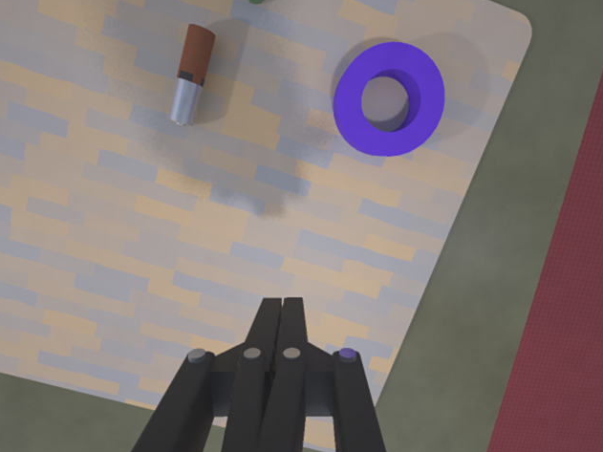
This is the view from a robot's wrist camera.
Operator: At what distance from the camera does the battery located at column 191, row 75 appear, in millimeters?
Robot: 180 mm.
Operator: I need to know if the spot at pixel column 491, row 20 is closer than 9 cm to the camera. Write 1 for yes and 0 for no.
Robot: 0
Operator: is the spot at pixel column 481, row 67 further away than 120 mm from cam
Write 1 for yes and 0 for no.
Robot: 1
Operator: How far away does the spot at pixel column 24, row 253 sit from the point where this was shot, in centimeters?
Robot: 21.2 cm.
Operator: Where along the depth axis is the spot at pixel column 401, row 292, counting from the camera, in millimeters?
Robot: 225 mm.
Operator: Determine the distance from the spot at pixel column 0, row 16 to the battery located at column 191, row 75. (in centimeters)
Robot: 11.0 cm.
